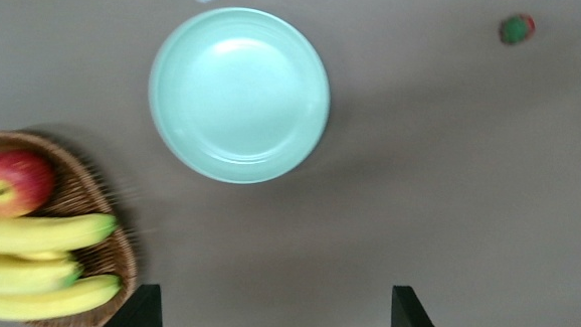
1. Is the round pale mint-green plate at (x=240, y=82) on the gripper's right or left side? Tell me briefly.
For the round pale mint-green plate at (x=240, y=82), it's left.
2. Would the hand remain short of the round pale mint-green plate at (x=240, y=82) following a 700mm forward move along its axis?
No.
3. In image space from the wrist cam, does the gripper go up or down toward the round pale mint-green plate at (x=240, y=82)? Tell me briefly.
Up, in the image.
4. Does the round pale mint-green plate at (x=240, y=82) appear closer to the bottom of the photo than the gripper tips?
No.
